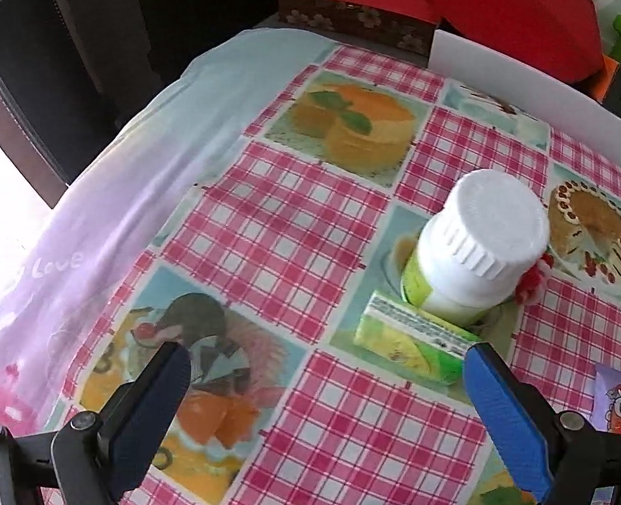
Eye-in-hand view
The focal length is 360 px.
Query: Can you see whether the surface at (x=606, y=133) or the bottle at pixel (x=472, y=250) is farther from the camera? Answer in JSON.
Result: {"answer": "surface at (x=606, y=133)"}
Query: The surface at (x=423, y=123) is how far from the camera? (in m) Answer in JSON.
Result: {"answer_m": 0.293}
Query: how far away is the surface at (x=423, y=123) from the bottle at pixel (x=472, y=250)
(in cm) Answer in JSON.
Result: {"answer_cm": 19.8}
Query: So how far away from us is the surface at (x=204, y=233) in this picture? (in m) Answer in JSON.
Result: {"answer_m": 0.242}
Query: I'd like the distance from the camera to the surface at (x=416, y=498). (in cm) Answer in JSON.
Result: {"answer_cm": 16.6}
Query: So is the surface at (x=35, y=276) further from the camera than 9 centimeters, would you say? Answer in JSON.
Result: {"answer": true}
